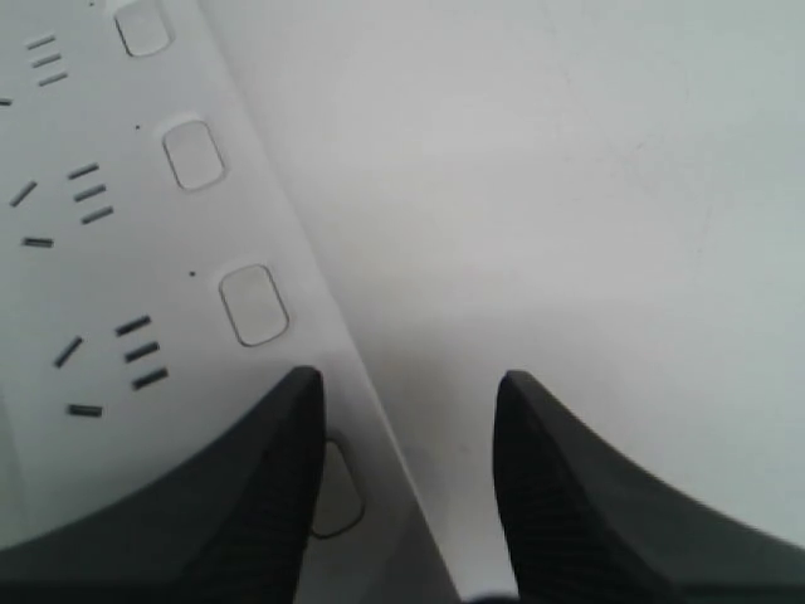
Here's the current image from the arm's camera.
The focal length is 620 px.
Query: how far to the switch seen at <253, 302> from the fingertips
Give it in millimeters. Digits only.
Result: 43
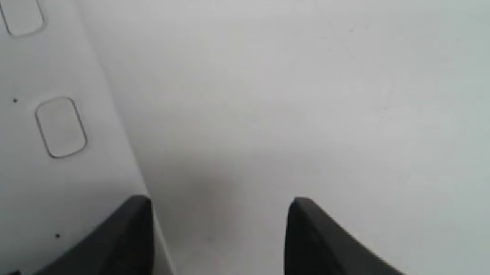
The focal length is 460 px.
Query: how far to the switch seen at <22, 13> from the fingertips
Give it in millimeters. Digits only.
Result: 94
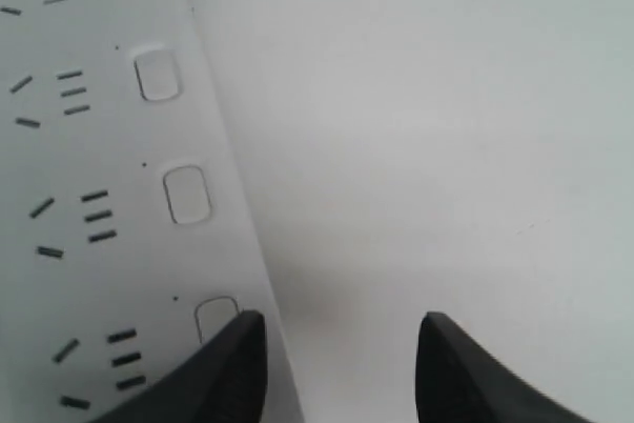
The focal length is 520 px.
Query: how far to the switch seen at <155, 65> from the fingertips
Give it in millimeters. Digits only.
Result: 108
